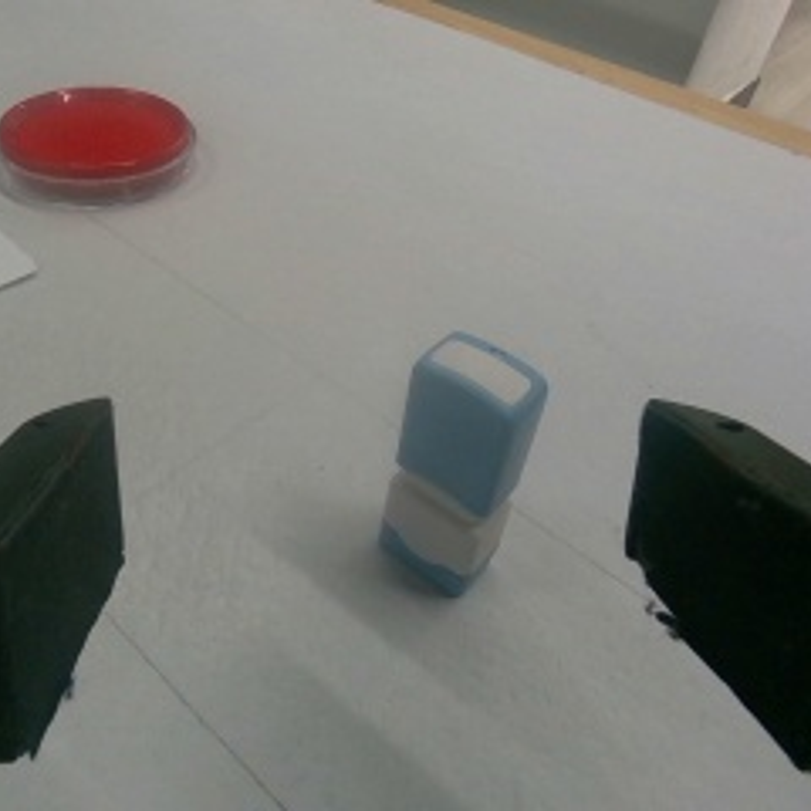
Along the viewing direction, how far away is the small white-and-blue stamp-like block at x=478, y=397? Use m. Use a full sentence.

In camera coordinates, the small white-and-blue stamp-like block at x=478, y=397 has a depth of 0.134 metres.

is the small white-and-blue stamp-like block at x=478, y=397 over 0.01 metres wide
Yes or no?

Yes

